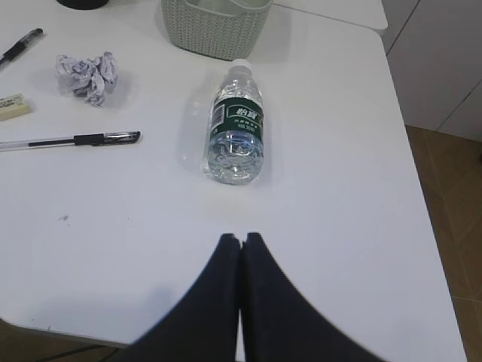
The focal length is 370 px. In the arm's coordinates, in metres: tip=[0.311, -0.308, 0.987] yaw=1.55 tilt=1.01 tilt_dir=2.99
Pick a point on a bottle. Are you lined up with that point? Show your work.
Bottle: at (237, 124)
Where the gripper would land if it went straight down: (180, 342)
Offset right in the picture ~ 0.042 m
Offset up in the picture ~ 0.205 m
Picture right, in the arm's axes = (cos(yaw), sin(yaw)) = (cos(1.55), sin(1.55)) = (0.021, 1.000)
Picture up, in the arm's axes = (-sin(yaw), cos(yaw)) = (-1.000, 0.021)
Move = offset right * picture right + offset up * picture up = 0.042 * (0.021, 1.000) + 0.205 * (-1.000, 0.021) = (-0.204, 0.046) m
New position = tip + move = (0.311, -0.308) + (-0.204, 0.046) = (0.107, -0.262) m
Distance to move = sqrt((-0.204)**2 + 0.046**2) = 0.209 m
Lined up (within 0.02 m)? 0.209 >= 0.02, so no
